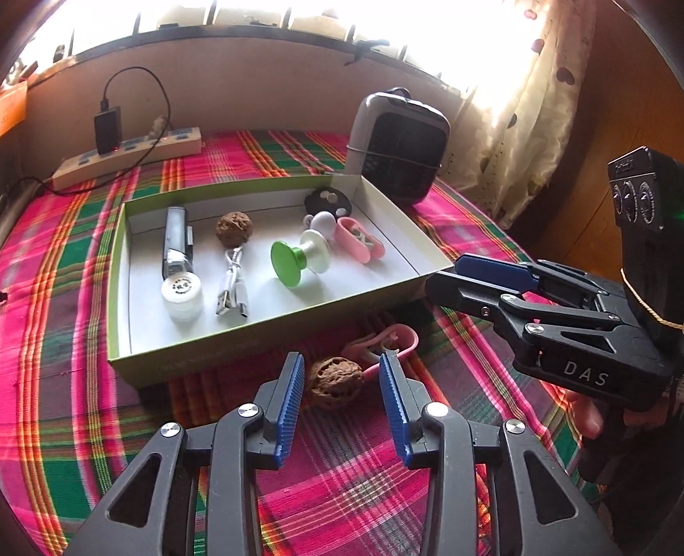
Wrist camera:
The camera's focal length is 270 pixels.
The green-capped spool at column 297, row 256 appears at a camera distance of 17 cm.
Seen from the camera, pixel column 509, row 388 lies at a depth of 17 cm.
Comparing the loose pink clip at column 393, row 339 with pixel column 275, row 326, the nearer to the camera is pixel column 275, row 326.
Looking at pixel column 511, row 141 and the shallow green box at column 121, row 265, the camera sits closer to the shallow green box at column 121, row 265.
In this image, the depth of the shaver at column 174, row 239 is roughly 15 cm.
From the lens, pixel column 404, row 144 is about 27 cm away.
Along the camera's viewing axis, pixel column 233, row 132 is 41 cm out.
